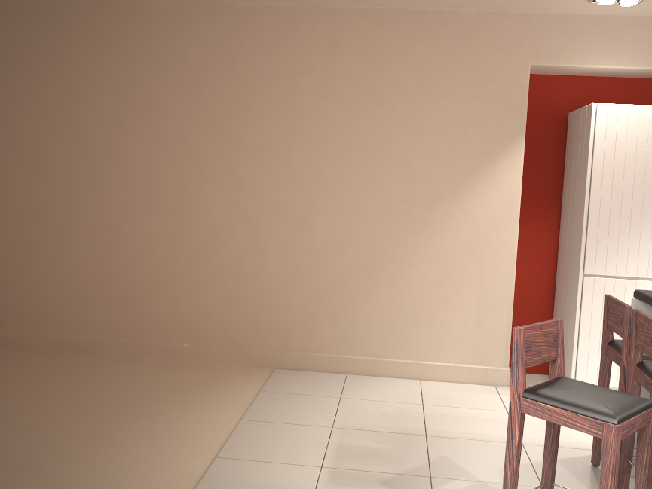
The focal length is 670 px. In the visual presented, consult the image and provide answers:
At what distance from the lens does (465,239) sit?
5399 mm

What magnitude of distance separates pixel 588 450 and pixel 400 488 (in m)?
1.39

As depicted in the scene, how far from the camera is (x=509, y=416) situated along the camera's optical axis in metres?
2.86

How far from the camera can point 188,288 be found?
18.7 ft

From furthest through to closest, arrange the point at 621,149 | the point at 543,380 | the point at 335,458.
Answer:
the point at 543,380 → the point at 621,149 → the point at 335,458

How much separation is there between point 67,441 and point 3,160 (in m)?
2.87

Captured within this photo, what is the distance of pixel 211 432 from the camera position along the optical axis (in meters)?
4.24

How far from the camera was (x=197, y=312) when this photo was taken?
570 centimetres

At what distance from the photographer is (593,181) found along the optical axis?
16.3 ft

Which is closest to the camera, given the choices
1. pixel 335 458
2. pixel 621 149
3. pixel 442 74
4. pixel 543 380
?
pixel 335 458

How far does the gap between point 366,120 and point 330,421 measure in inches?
94.1

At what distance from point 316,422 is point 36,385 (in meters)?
2.13

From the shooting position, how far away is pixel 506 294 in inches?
213

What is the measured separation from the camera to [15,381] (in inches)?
198

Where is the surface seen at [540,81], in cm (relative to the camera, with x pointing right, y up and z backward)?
(182, 139, -563)

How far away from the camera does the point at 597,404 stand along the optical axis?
2.65 meters

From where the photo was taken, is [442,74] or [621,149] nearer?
[621,149]

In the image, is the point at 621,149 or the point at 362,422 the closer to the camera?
the point at 362,422

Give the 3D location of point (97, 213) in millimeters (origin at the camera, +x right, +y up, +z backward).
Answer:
(-1946, 265, -5719)

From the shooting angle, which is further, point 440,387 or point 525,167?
point 525,167

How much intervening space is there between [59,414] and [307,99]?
2.97m

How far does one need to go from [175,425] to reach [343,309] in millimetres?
1769

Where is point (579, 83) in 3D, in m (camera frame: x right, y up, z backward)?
(2.15, 1.37, -5.60)
